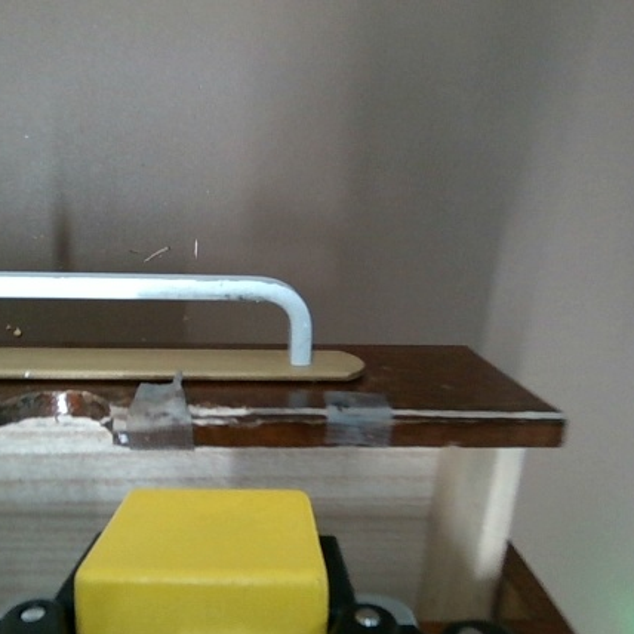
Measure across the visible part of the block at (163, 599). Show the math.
True span ≈ 5.1 cm
Opposite edges: (76, 599), (326, 599)
Span in pixels = 326 - 76 = 250 px
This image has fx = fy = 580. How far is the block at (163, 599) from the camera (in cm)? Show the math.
Depth = focal length × true span / span in pixels = 580 × 5.1 / 250 = 11.8 cm
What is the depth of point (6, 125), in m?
0.318
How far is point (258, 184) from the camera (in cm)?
33.5
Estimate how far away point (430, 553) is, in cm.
26.7
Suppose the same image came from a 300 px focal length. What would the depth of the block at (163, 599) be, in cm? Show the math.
Depth = focal length × true span / span in pixels = 300 × 5.1 / 250 = 6.1 cm
